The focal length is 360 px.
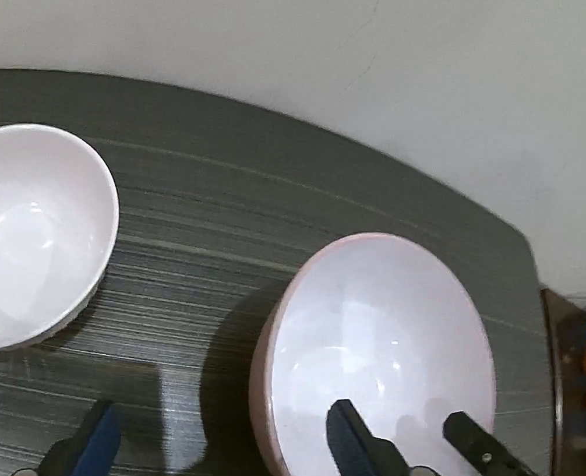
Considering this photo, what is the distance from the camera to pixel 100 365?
15.8 cm

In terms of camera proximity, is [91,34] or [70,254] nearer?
[70,254]

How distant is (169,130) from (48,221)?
0.119 meters

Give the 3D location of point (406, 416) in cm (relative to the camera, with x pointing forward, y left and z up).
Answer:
(20.1, -7.7, -10.8)

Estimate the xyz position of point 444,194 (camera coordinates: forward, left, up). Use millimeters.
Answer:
(383, -172, 55)

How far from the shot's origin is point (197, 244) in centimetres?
21.7

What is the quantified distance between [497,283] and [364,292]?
25.9cm

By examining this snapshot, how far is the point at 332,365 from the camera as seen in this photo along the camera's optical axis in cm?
20.6

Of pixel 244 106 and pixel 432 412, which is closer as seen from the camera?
pixel 432 412

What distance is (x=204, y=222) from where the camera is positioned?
8.91 inches

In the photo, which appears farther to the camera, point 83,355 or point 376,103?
point 376,103

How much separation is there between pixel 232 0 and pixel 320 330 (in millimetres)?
232

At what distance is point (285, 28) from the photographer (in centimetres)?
24.0

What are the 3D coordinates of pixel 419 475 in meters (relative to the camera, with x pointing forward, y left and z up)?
(0.067, -0.033, -0.053)

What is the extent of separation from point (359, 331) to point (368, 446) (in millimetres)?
136

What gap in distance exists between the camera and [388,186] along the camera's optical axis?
1.096 ft

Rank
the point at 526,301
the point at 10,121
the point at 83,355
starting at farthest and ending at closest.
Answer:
the point at 526,301
the point at 10,121
the point at 83,355

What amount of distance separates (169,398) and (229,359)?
0.135 feet

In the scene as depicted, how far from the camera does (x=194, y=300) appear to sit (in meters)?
0.199

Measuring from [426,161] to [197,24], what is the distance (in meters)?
0.258

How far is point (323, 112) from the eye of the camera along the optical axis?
0.314 metres

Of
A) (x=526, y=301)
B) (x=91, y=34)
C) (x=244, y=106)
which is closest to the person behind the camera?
(x=91, y=34)

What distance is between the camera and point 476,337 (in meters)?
0.192
